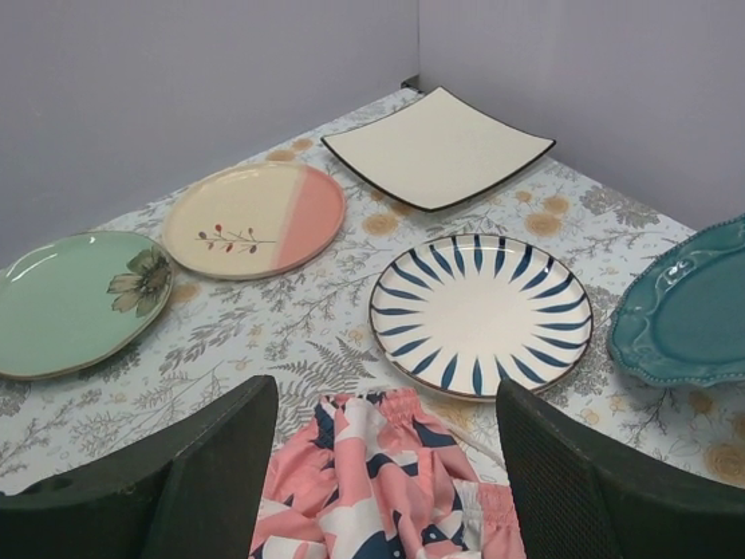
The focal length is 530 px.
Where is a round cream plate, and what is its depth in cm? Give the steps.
Pixel: (251, 221)
Edges: (164, 229), (343, 213)
Apparent size = sqrt((343 - 164)**2 + (229 - 213)**2) = 180 px
Actual size ~ 20.4 cm
Depth = focal length * actual size / apparent size = 530 * 20.4 / 180 = 60.1 cm
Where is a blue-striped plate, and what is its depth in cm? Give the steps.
Pixel: (470, 311)
Edges: (370, 317), (591, 317)
Apparent size = 591 - 370 = 221 px
Actual size ~ 20.1 cm
Depth = focal length * actual size / apparent size = 530 * 20.1 / 221 = 48.2 cm
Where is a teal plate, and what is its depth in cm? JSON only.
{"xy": [729, 307], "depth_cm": 41.2}
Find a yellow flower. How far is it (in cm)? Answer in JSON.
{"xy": [729, 463], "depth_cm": 39.3}
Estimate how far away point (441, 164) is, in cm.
65.1
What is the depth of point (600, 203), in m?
0.603
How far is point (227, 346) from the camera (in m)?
0.491
